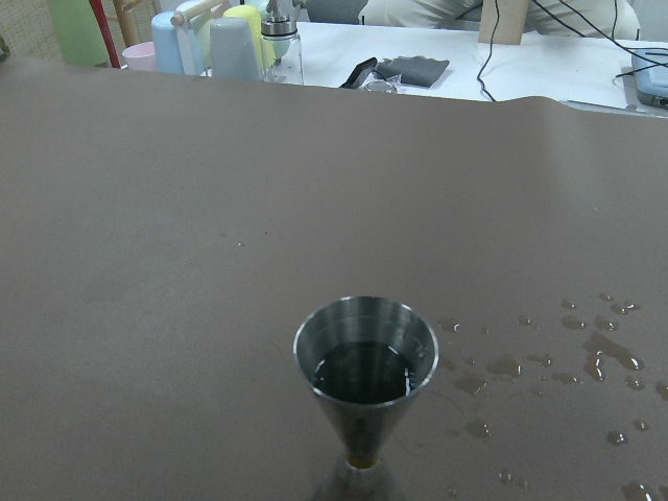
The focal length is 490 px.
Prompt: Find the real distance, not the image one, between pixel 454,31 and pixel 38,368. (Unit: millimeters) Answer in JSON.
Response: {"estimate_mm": 1163}

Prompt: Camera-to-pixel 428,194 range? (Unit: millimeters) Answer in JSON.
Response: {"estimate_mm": 440}

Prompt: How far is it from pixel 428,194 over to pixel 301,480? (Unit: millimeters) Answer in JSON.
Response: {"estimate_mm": 278}

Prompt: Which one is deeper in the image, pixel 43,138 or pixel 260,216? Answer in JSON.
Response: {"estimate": "pixel 43,138"}

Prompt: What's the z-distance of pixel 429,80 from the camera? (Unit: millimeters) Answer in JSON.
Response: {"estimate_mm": 905}

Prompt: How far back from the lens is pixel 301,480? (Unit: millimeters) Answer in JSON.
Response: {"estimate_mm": 243}

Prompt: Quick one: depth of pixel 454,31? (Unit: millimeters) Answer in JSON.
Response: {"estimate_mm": 1173}

